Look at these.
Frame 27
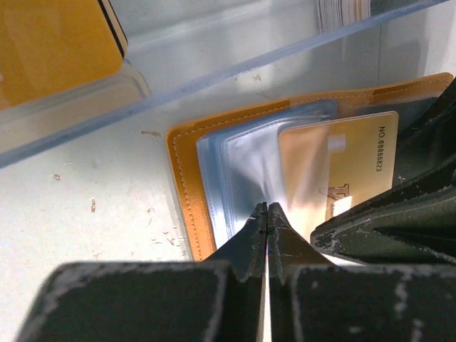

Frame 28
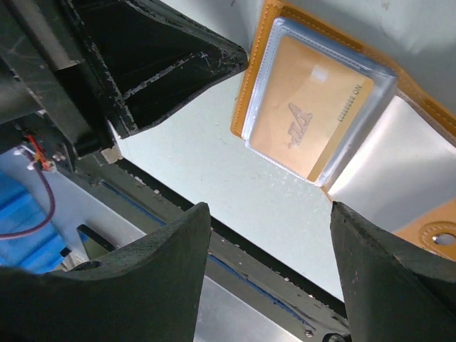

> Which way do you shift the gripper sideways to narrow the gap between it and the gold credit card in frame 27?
right
